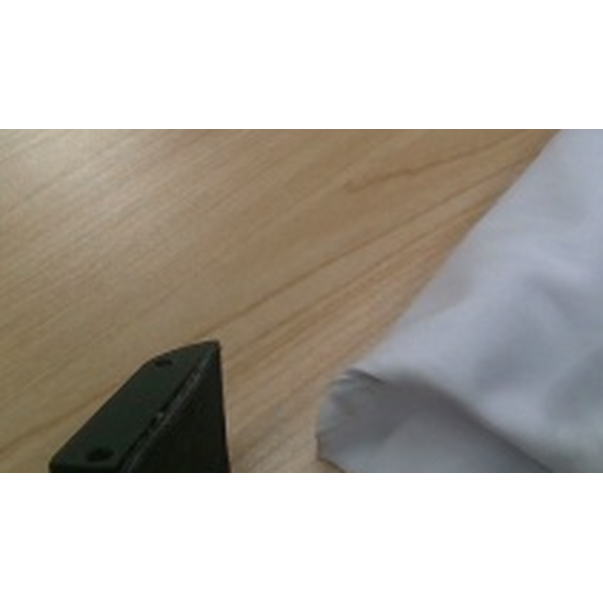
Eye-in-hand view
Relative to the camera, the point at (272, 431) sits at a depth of 11.5 cm.
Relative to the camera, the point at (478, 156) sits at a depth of 15.5 cm.
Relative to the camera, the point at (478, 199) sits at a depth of 14.7 cm.
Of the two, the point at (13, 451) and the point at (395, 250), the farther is the point at (395, 250).
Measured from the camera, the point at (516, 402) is 10.5 cm away.
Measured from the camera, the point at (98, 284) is 13.7 cm away.
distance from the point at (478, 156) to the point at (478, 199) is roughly 1.5 cm
